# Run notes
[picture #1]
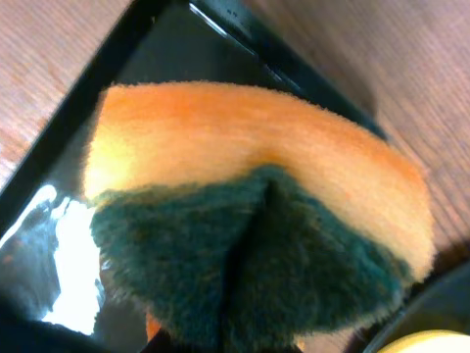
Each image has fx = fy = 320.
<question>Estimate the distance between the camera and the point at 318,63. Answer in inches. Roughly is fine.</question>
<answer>9</answer>
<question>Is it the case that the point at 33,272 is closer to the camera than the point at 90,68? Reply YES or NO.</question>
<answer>NO</answer>
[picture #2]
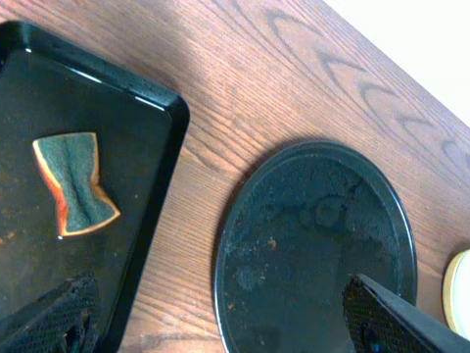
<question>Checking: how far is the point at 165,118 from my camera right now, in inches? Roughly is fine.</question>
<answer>14</answer>
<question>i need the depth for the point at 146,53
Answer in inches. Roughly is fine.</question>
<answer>14</answer>
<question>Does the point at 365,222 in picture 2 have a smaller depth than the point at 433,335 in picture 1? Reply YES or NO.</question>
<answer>NO</answer>
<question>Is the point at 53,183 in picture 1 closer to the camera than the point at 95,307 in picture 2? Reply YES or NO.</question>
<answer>NO</answer>
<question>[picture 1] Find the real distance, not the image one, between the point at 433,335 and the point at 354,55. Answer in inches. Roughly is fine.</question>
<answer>10</answer>
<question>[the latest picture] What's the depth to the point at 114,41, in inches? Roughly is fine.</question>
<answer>14</answer>
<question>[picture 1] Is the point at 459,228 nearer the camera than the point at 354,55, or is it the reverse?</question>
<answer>point at 354,55</answer>
